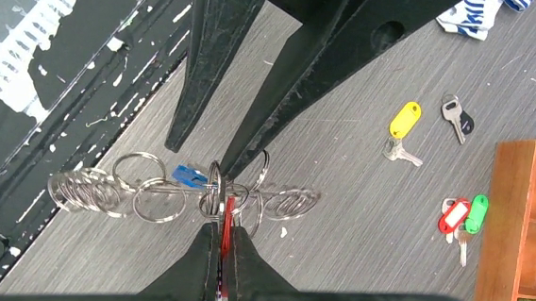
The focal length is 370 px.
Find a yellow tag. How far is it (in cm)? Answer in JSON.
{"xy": [409, 114], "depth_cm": 41.6}
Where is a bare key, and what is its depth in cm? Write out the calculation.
Pixel: (451, 108)
Edges: (447, 99), (464, 141)
Apparent size = √((464 - 447)² + (141 - 99)²) = 45 px
Real size ≈ 5.4 cm
Depth = focal length × real size / apparent size = 370 × 5.4 / 45 = 44.4 cm
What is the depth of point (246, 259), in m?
0.10
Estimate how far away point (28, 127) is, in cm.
33.8
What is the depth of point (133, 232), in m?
0.36
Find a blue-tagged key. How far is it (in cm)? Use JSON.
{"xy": [191, 180], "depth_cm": 15.9}
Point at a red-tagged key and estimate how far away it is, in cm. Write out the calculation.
Pixel: (457, 213)
Edges: (441, 231), (468, 201)
Apparent size = √((468 - 441)² + (231 - 201)²) = 40 px
Real size ≈ 4.9 cm
Depth = focal length × real size / apparent size = 370 × 4.9 / 40 = 45.3 cm
